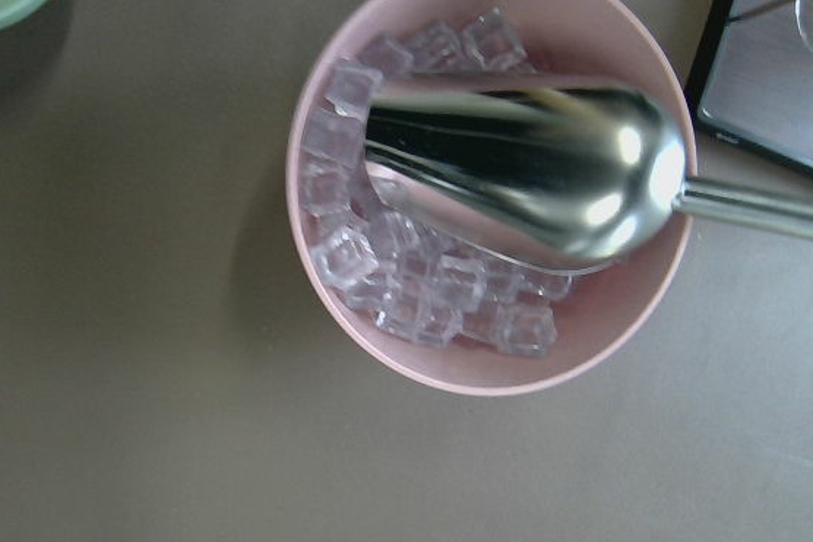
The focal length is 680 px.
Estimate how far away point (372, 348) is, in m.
0.30
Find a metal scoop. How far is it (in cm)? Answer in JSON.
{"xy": [554, 173], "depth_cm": 29.7}
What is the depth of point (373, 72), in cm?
30.8
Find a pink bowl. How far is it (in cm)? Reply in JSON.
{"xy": [573, 31], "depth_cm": 33.1}
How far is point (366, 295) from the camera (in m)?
0.34
